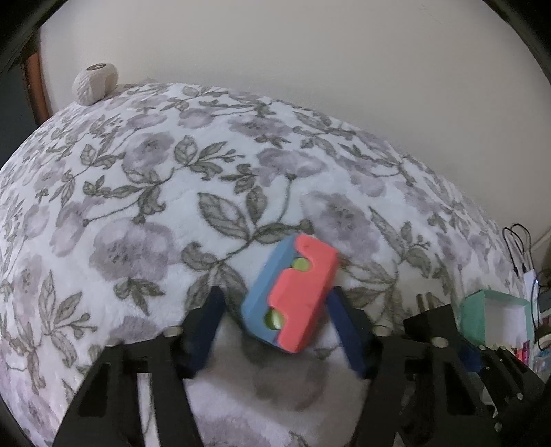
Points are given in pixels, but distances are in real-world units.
A straight line from pixel (200, 357) to pixel (369, 357) would be 3 inches long.
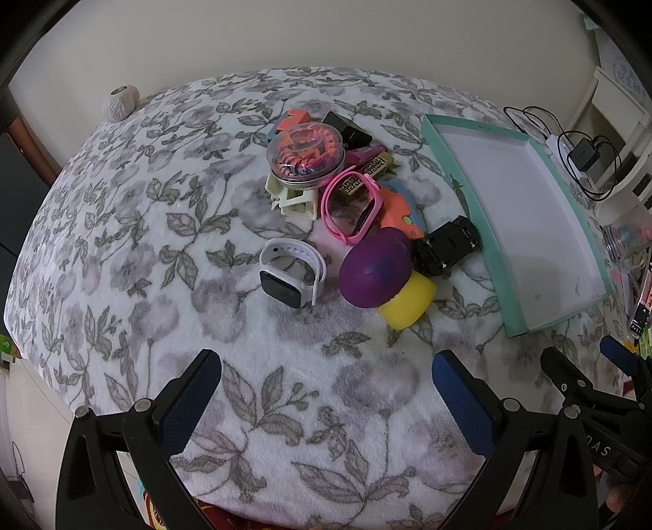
A straight line from pixel (401, 306) to pixel (329, 146) would be 6 inches long.
